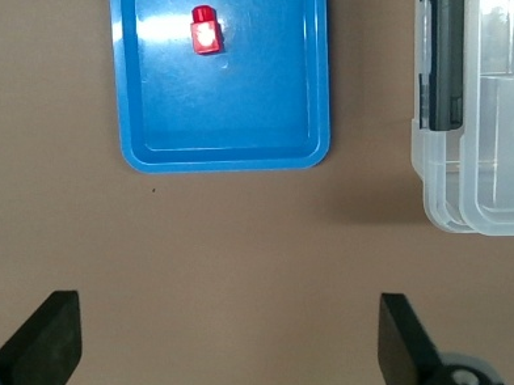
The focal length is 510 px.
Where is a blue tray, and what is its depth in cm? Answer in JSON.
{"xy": [247, 106], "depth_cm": 65.9}
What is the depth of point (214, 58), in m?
0.653
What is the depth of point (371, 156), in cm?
66.1
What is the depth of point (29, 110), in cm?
67.0
